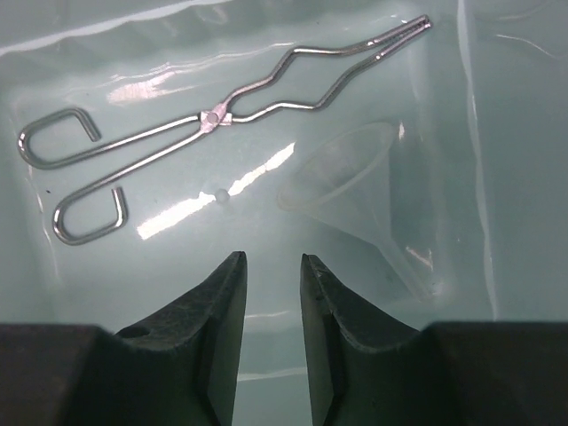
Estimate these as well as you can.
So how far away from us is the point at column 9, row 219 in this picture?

0.234 m.

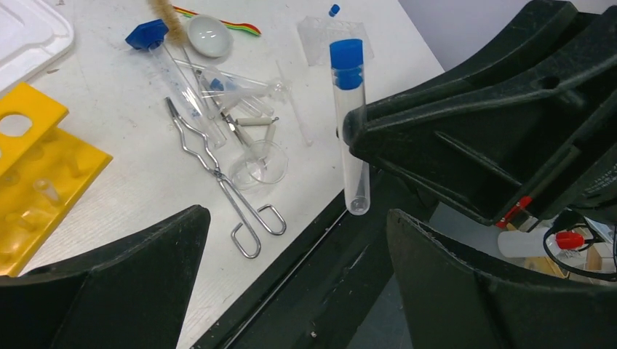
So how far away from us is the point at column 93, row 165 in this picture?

0.343 m.

